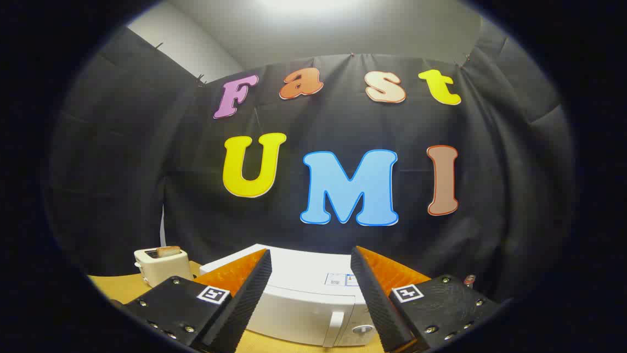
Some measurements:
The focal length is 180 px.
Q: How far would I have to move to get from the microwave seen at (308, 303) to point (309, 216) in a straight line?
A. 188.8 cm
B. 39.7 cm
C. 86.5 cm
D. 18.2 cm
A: B.
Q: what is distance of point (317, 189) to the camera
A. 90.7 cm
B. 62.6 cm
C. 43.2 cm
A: B.
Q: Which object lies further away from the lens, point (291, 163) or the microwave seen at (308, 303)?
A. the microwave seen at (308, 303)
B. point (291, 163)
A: B.
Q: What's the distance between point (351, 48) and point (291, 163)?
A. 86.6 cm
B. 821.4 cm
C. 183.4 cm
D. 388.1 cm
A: C.
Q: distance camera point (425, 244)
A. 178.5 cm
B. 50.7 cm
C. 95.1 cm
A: B.
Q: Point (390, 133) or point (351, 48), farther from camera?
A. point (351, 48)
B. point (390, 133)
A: A.
